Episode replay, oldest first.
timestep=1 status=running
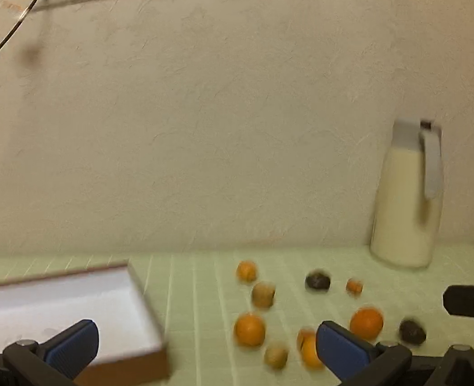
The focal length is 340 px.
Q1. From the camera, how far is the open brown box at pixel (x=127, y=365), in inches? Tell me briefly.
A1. 10.7 inches or so.

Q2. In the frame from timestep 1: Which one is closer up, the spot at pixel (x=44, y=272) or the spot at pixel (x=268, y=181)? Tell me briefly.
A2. The spot at pixel (x=44, y=272) sits closer.

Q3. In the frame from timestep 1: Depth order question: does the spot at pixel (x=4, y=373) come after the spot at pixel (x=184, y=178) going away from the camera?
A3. no

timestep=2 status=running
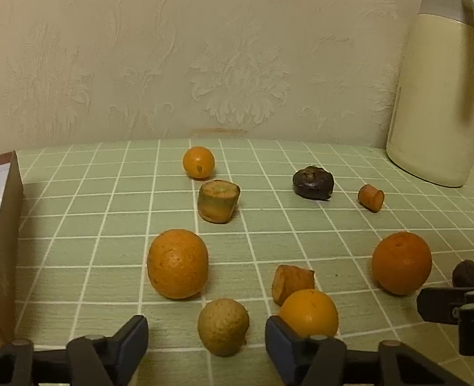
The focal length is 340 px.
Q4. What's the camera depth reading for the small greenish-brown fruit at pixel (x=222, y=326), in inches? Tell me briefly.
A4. It's about 5.8 inches away.

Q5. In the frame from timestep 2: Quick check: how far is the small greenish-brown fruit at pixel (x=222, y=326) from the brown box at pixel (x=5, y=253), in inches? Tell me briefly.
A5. Straight line: 5.6 inches.

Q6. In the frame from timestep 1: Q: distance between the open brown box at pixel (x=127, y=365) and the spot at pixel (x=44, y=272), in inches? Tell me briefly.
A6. Around 12.9 inches, point to point.

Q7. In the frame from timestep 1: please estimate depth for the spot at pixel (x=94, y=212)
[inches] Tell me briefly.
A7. Maybe 23.4 inches.

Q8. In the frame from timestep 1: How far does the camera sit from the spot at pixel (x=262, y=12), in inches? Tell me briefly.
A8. Around 22.0 inches.

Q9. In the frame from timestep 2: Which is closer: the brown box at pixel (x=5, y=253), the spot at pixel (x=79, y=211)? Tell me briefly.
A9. I'd say the brown box at pixel (x=5, y=253).

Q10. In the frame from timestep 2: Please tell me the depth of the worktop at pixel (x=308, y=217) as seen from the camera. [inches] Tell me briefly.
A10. The worktop at pixel (x=308, y=217) sits about 11.2 inches away.

